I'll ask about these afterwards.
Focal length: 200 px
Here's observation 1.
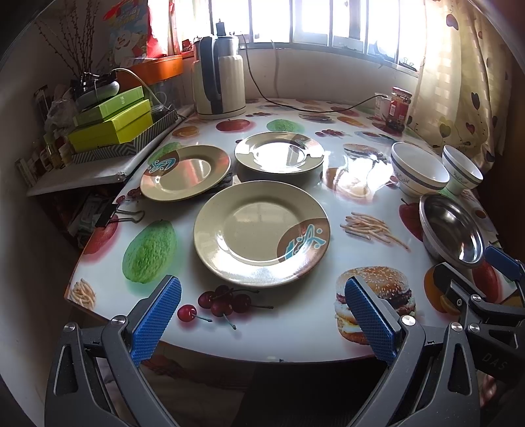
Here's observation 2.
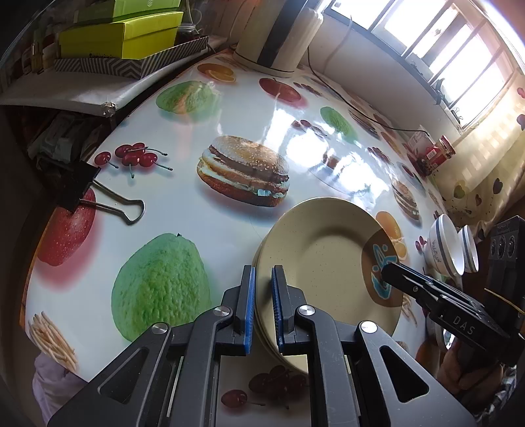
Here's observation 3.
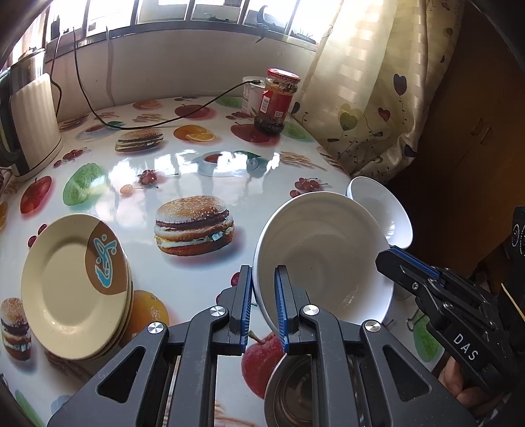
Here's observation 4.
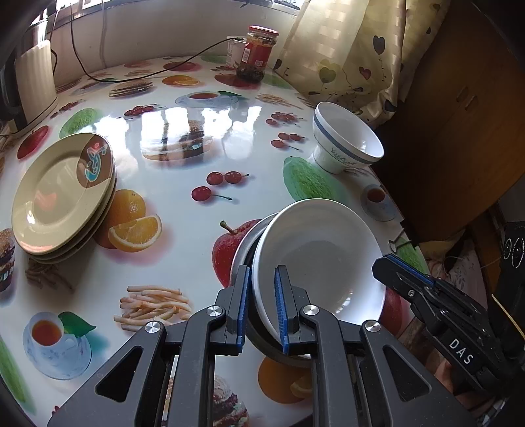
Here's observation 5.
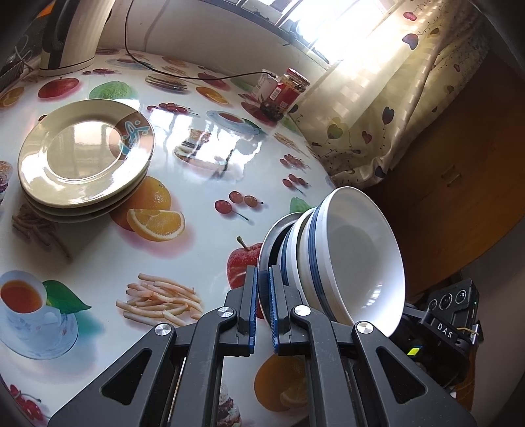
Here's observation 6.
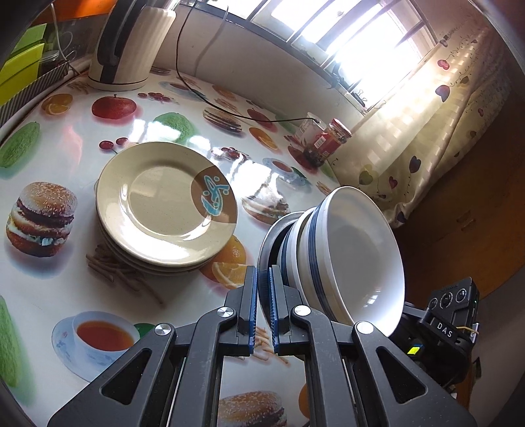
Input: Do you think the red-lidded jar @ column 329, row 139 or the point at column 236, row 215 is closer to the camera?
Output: The point at column 236, row 215
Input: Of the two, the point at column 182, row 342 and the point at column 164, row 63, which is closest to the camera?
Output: The point at column 182, row 342
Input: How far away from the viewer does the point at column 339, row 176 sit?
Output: 0.661 meters
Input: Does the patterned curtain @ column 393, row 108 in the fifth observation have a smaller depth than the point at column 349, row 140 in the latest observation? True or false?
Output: True
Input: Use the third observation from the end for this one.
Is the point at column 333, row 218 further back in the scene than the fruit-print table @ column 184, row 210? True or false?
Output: False
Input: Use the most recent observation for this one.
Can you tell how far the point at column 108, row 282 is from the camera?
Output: 0.132 meters
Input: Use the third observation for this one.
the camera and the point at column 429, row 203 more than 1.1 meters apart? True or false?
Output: False
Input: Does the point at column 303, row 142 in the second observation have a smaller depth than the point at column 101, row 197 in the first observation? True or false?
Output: True
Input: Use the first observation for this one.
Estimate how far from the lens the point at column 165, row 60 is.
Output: 0.421 meters
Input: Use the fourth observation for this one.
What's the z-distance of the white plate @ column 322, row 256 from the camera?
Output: 0.148 meters
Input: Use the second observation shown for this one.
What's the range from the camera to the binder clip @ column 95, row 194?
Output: 0.132 meters
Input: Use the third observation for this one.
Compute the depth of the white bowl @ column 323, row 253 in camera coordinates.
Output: 0.149 meters
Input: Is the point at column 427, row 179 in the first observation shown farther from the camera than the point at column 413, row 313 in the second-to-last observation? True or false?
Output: True
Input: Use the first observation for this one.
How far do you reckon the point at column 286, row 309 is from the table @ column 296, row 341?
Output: 0.031 meters
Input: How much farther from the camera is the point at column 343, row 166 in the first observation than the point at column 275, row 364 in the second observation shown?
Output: 0.186 meters
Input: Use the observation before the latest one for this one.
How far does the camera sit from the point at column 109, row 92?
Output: 0.200 meters
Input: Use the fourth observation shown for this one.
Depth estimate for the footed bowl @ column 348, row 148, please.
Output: 0.205 meters
